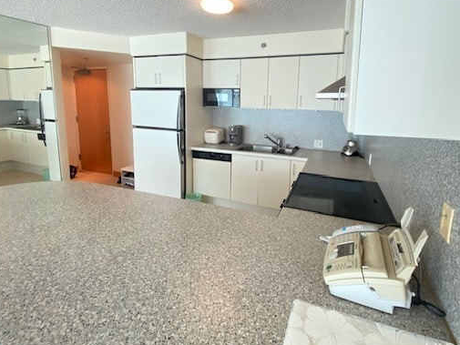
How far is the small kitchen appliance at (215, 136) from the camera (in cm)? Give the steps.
Edge pixels: (203, 136), (224, 136)
True span ≈ 30.2 cm
Apparent span = 224 − 203 = 21 px
Focal length ≈ 230 px
Depth = focal length × true span / apparent span = 230 × 30.2 / 21 = 330.8 cm
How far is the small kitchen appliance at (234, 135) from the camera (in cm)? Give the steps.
Edge pixels: (235, 124), (235, 145)
True span ≈ 30.0 cm
Apparent span = 145 − 124 = 21 px
Depth = focal length × true span / apparent span = 230 × 30.0 / 21 = 328.6 cm
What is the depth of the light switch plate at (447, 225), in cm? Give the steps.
Edge pixels: (449, 204), (444, 240)
True span ≈ 10.8 cm
Apparent span = √((449 − 444)² + (240 − 204)²) = 36 px
Depth = focal length × true span / apparent span = 230 × 10.8 / 36 = 69.0 cm
